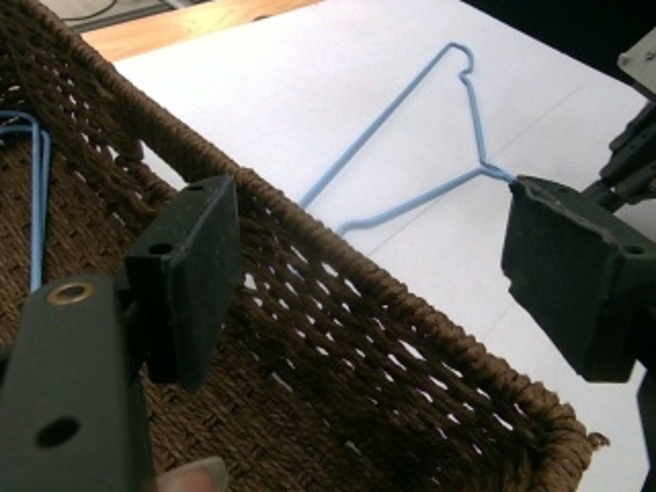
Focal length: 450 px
Query: Pick the farther one: pixel (193, 326) or pixel (117, 253).
A. pixel (117, 253)
B. pixel (193, 326)
Result: A
Query: I wonder if pixel (546, 392) is further away from the camera than pixel (121, 124).
A. No
B. Yes
Result: A
Query: Could you estimate how far pixel (74, 25) is from the camera?
A. 2356 mm
B. 1610 mm
C. 3449 mm
Result: B
